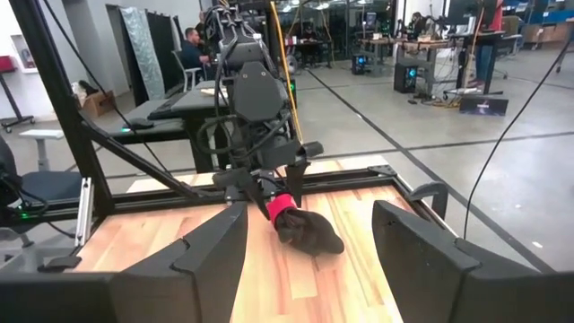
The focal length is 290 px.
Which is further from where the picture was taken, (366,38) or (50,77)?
(366,38)

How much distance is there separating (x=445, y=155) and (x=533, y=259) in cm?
141.8

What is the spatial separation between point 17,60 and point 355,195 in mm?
6254

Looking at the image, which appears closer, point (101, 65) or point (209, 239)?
point (209, 239)

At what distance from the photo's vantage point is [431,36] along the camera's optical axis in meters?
4.900

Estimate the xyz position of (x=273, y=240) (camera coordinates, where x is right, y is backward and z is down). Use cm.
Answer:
(-2.1, -58.6, 15.6)

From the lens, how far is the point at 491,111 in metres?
3.746

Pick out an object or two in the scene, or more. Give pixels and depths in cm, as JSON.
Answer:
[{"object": "glove", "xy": [300, 227], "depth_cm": 54.7}]

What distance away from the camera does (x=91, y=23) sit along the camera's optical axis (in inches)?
194.15

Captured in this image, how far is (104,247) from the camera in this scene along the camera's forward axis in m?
0.609

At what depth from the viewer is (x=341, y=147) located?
3.273 m

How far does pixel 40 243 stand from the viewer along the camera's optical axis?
65.53 inches

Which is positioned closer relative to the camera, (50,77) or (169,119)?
(50,77)

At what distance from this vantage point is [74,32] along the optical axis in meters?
5.024

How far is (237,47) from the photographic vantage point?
444 mm

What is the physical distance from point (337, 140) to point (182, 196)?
2.903m

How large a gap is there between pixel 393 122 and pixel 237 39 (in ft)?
12.300

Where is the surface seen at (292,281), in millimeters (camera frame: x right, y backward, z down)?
(14, -490, 200)
